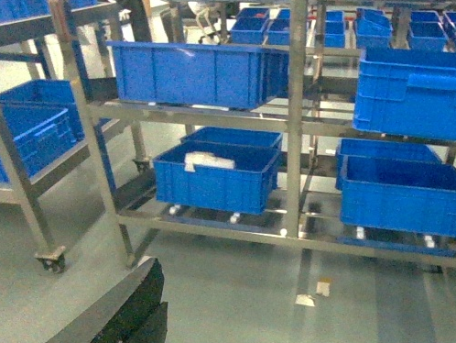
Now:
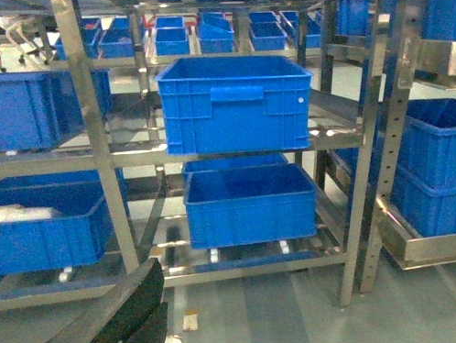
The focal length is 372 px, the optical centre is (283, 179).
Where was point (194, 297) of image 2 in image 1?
[328, 267]
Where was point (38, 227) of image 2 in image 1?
[223, 174]
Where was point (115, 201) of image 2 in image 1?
[294, 163]
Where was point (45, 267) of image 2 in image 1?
[221, 208]
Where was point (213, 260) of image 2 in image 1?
[359, 236]
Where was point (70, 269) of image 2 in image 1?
[238, 214]
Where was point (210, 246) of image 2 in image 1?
[357, 223]
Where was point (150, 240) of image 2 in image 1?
[302, 207]
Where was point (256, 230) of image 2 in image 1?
[404, 219]
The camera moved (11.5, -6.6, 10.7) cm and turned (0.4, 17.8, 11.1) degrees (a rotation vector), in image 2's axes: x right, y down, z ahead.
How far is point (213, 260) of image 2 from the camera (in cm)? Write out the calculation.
Same point in image 1: (359, 236)
Lens distortion: small
With the camera's turn undone = (359, 236) rotated by (-0.4, -17.8, -11.1) degrees = (253, 233)
Shift in x = 253 - 213 = 40 px
Pixels from centre = 253 - 283 = -30 px
Depth = (focal length * move right - pixels from centre * move ahead) / shift = (372 * 11.5 - (-30) * 10.7) / 40 = (4278 - (-321)) / 40 = 4599 / 40 = 115.0 cm
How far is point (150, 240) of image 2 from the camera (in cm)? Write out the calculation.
Same point in image 1: (302, 207)
Lens distortion: small
With the camera's turn undone = (302, 207) rotated by (-0.4, -17.8, -11.1) degrees = (191, 218)
Shift in x = 191 - 150 = 41 px
Pixels from centre = 191 - 283 = -92 px
Depth = (focal length * move right - pixels from centre * move ahead) / shift = (372 * 11.5 - (-92) * 10.7) / 41 = (4278 - (-984.4)) / 41 = 5262.4 / 41 = 128.4 cm
